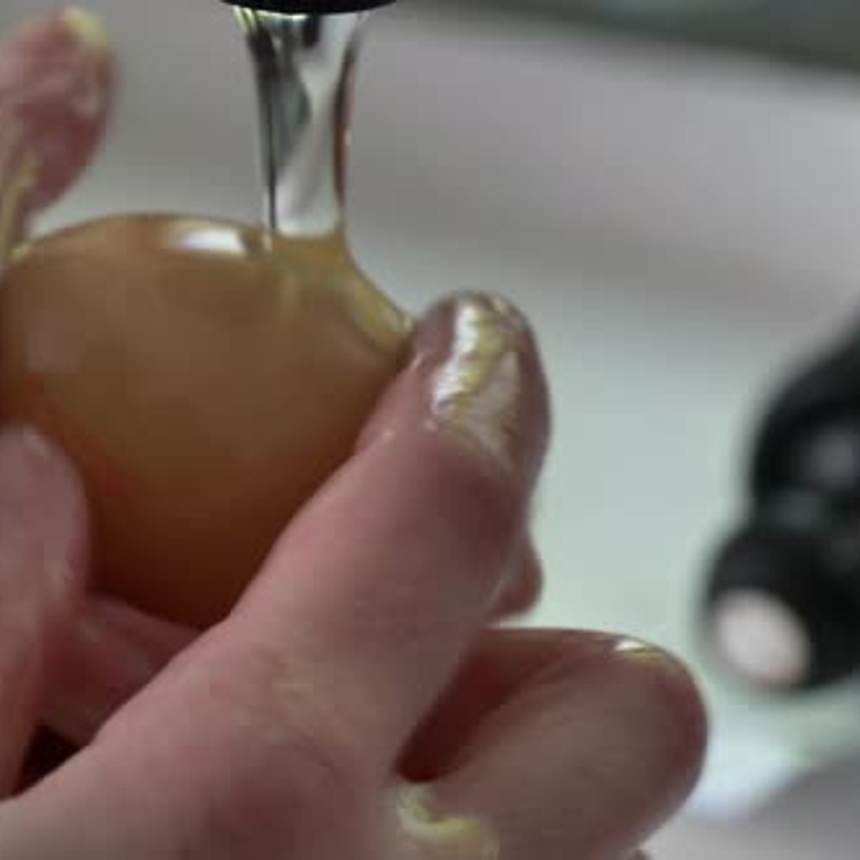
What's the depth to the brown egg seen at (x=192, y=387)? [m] about 0.335 m
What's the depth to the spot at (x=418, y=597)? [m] about 0.307 m
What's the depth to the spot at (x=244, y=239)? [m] about 0.341 m
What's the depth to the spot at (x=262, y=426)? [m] about 0.335 m
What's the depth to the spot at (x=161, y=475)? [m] about 0.337 m
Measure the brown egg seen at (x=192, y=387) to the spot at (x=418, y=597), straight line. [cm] about 4.2 cm
